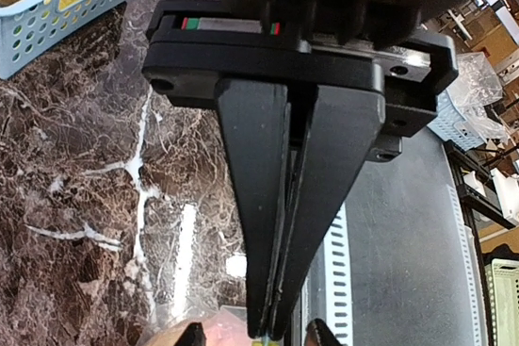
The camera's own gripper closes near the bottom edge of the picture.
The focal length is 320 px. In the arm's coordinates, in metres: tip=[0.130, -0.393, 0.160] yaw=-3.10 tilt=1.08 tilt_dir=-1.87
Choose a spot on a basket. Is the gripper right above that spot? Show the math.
Basket: at (7, 37)
Where the gripper would land: (256, 335)
Offset right in the picture ≈ -0.156 m
Offset up in the picture ≈ 0.170 m
Picture right, in the arm's axes = (cos(yaw), sin(yaw)) = (cos(-3.10), sin(-3.10)) = (-0.999, -0.042)
Picture up, in the arm's axes = (-sin(yaw), cos(yaw)) = (0.042, -0.999)
Move = offset right × picture right + offset up × picture up = -0.156 × (-0.999, -0.042) + 0.170 × (0.042, -0.999) = (0.163, -0.163) m
Goal = tip + move = (0.130, -0.393) + (0.163, -0.163) = (0.293, -0.556) m
Length of the move = √(0.163² + (-0.163)²) = 0.231 m
Lined up (within 0.02 m)? 0.231 ≥ 0.02, so no
